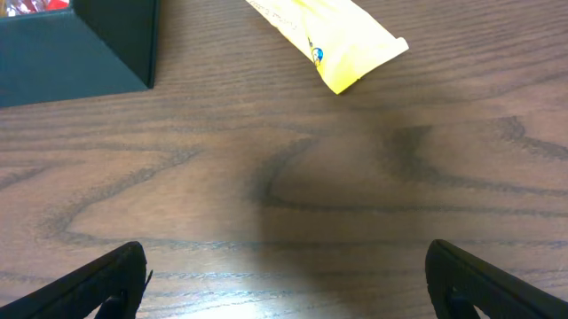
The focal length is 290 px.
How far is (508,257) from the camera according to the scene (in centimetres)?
16.5

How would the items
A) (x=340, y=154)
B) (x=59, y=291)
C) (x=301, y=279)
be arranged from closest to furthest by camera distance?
(x=59, y=291), (x=301, y=279), (x=340, y=154)

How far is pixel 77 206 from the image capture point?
7.72 inches

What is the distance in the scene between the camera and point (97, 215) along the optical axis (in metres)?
0.19

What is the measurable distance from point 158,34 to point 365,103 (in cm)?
17.6

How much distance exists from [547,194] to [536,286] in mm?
55

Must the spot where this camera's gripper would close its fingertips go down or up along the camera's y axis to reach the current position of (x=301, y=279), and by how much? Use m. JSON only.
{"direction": "down", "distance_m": 0.038}

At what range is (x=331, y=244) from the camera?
176mm

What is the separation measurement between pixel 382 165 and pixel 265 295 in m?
0.11

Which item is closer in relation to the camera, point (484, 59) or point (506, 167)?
point (506, 167)

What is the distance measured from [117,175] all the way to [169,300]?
0.09 m

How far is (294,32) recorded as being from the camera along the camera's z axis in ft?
0.69

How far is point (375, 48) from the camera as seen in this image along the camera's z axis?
190mm

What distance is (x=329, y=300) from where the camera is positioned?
166mm

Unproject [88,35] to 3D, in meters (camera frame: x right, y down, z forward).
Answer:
(-0.109, -0.069, 0.161)

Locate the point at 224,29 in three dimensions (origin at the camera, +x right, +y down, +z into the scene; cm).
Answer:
(-4.6, -10.4, 23.2)

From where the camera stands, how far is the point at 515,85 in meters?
0.20

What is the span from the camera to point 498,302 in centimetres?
6.0

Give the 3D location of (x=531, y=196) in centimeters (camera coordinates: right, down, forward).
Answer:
(15.3, 2.3, 17.4)

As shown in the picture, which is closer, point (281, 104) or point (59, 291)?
point (59, 291)

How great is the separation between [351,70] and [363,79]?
0.02 meters

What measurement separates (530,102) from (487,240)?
100 millimetres

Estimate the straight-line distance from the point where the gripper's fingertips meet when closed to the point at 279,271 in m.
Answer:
0.09

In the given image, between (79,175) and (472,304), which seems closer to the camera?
(472,304)

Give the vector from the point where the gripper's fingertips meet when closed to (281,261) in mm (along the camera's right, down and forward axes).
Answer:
(0, 28, 80)

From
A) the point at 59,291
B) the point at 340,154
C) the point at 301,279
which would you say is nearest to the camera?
the point at 59,291

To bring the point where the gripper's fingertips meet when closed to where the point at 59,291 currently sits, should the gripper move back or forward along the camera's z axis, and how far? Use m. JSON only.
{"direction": "back", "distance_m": 0.028}
